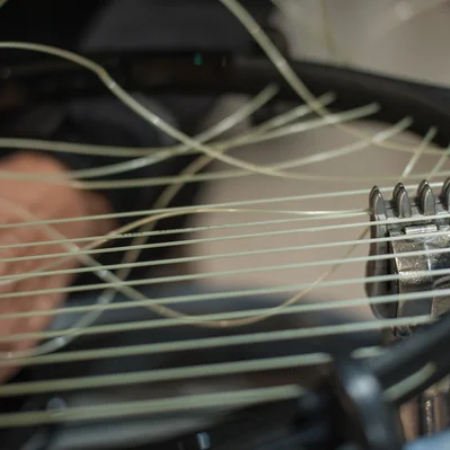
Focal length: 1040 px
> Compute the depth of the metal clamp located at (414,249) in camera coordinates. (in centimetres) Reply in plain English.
From the viewpoint of this photo, the metal clamp located at (414,249) is 33.7 centimetres away.
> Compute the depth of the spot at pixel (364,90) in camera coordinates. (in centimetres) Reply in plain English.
From the viewpoint of this photo, the spot at pixel (364,90) is 40.4 centimetres away.
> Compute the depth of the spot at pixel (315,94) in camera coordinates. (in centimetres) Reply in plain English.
From the viewpoint of this photo, the spot at pixel (315,94) is 42.3 centimetres away.
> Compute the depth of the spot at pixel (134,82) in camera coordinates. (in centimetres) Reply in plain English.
From the viewpoint of this photo, the spot at pixel (134,82) is 44.0 centimetres away.
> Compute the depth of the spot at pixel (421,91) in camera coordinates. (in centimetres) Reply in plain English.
From the viewpoint of this photo, the spot at pixel (421,91) is 38.6 centimetres away.
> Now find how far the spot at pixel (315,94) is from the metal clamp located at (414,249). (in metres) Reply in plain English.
Measured point to point, the metal clamp located at (414,249) and the spot at pixel (315,94) are 0.109 metres apart.
